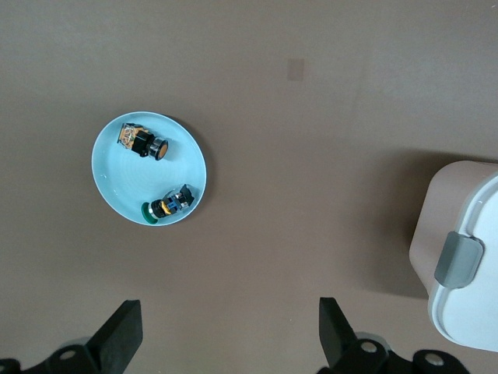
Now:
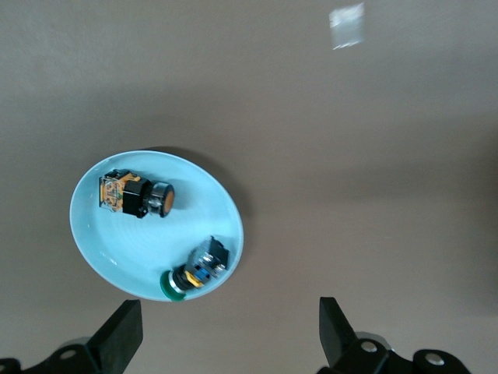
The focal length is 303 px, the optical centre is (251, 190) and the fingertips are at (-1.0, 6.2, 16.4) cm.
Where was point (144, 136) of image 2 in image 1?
[158, 106]
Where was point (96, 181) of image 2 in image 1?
[120, 125]
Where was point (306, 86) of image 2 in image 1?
[266, 99]
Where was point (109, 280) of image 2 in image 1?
[106, 201]
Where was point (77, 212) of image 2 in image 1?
[100, 143]
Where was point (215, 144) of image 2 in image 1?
[202, 122]
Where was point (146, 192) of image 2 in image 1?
[150, 140]
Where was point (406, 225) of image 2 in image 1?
[316, 206]
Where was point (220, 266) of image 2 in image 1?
[185, 203]
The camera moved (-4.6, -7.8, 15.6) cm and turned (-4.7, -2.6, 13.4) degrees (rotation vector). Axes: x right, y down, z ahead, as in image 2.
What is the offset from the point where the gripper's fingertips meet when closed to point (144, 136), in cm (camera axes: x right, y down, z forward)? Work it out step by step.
In image 1: (158, 106)
Lens distortion: small
Corrected for the turn = (158, 106) rotated by (4.7, 2.6, -13.4) degrees = (151, 103)
Disparity in y = 103 − 136 = -33 px
Pixels from centre = 103 − 190 = -87 px
Depth = (focal length × move down − pixels from centre × move ahead) ÷ disparity = (303 × (-7.8) − (-87) × 15.6) ÷ (-33) = (-2363.4 − (-1357.2)) ÷ (-33) = -1006.2 ÷ (-33) = 30.5 cm
Right of the camera = (x − centre x) × depth ÷ focal length = (144 − 251) × 30.5 ÷ 303 = -10.8 cm
Down from the camera = (y − centre y) × depth ÷ focal length = (136 − 190) × 30.5 ÷ 303 = -5.4 cm
Offset = (right, down, depth) − fingertips = (-10.8, -5.4, 30.5) − (-1.0, 6.2, 16.4) = (-9.8, -11.6, 14.1) cm
Between the fingers? no
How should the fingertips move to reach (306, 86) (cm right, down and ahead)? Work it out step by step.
In image 1: (266, 99)
Lens distortion: small
Corrected for the turn = (266, 99) rotated by (4.7, 2.6, -13.4) degrees = (255, 69)
Disparity in x = 255 − 306 = -51 px
Pixels from centre = 255 − 251 = 4 px
Depth = (focal length × move right − pixels from centre × move ahead) ÷ disparity = (303 × (-4.6) − 4 × 15.6) ÷ (-51) = (-1393.8 − 62.4) ÷ (-51) = -1456.2 ÷ (-51) = 28.6 cm
Right of the camera = (x − centre x) × depth ÷ focal length = (306 − 251) × 28.6 ÷ 303 = 5.2 cm
Down from the camera = (y − centre y) × depth ÷ focal length = (86 − 190) × 28.6 ÷ 303 = -9.8 cm
Offset = (right, down, depth) − fingertips = (5.2, -9.8, 28.6) − (-1.0, 6.2, 16.4) = (6.2, -16.0, 12.2) cm
Between the fingers? no
